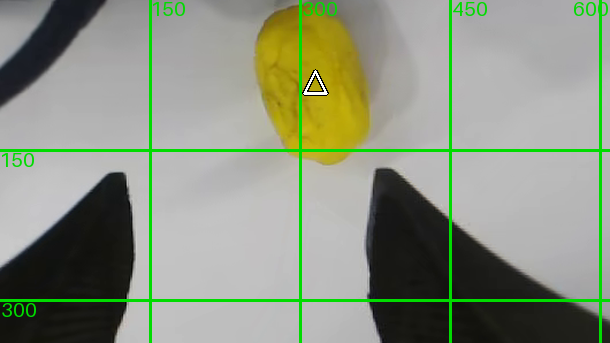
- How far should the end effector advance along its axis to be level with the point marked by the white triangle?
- 111 mm
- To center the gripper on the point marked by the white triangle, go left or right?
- right
